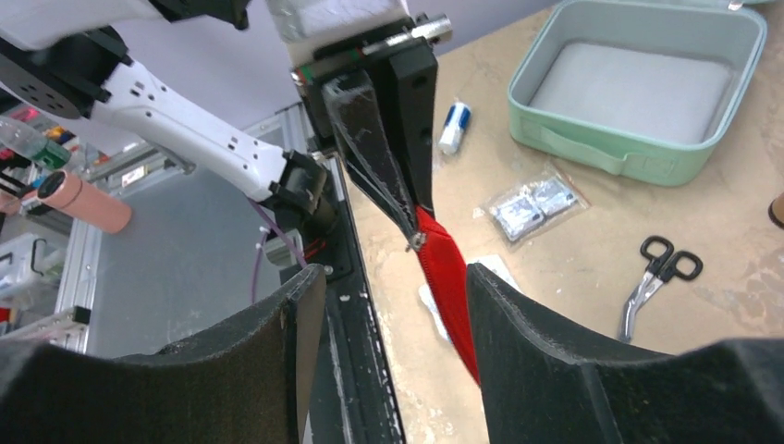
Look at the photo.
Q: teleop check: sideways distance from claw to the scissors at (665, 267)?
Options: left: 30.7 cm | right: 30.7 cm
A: right: 30.7 cm
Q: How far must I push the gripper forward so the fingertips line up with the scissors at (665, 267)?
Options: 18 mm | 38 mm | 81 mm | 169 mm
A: 169 mm
